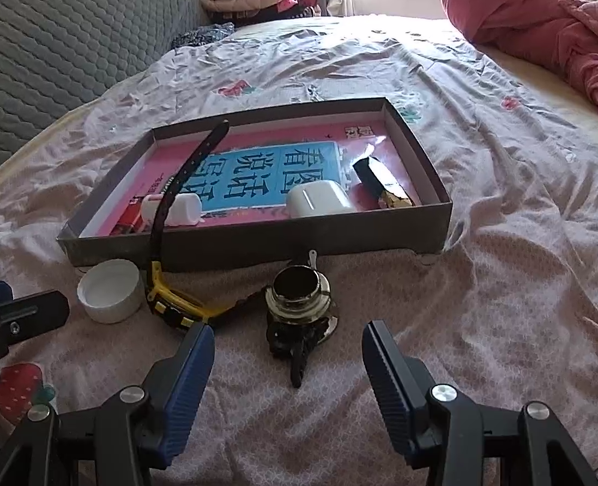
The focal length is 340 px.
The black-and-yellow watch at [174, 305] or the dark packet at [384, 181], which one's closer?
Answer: The black-and-yellow watch.
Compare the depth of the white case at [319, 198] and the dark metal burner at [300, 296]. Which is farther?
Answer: That's the white case.
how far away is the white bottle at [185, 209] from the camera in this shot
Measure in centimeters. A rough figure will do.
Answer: About 25 cm.
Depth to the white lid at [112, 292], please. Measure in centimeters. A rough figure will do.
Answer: It's roughly 21 cm from the lens.
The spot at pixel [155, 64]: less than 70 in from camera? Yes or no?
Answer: yes
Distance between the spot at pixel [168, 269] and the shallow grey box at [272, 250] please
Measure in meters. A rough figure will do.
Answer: About 0.08 m, straight-line.
